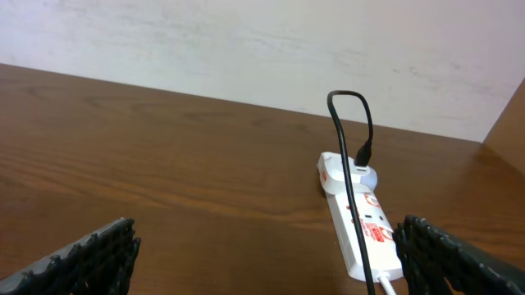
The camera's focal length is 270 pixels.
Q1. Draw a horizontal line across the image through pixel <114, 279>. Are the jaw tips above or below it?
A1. above

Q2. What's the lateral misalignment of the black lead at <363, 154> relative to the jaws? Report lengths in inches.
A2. right 5.3 in

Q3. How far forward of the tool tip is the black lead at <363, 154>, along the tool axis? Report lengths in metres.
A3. about 0.243 m

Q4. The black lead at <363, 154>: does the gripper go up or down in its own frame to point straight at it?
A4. down

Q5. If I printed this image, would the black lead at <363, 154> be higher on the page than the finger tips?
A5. yes

